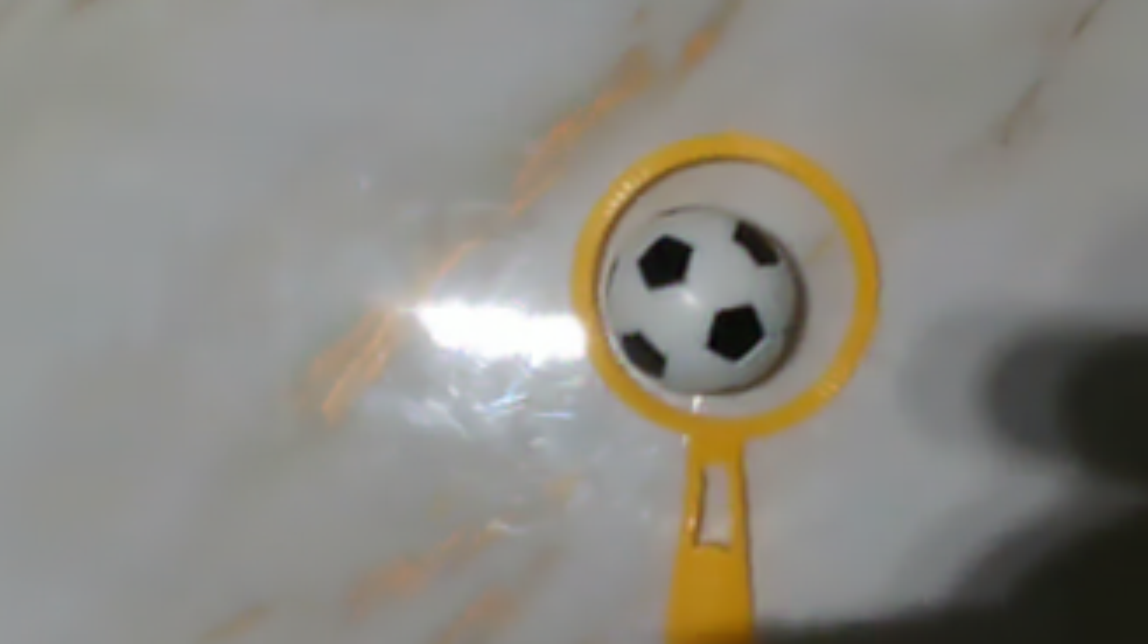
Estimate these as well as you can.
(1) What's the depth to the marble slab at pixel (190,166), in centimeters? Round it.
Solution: Along the camera's viewing axis, the marble slab at pixel (190,166) is 32 centimeters out.
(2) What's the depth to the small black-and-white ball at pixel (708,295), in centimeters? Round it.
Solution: Along the camera's viewing axis, the small black-and-white ball at pixel (708,295) is 28 centimeters out.
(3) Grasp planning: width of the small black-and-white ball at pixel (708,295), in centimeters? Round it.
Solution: In reality, the small black-and-white ball at pixel (708,295) is 4 centimeters wide.
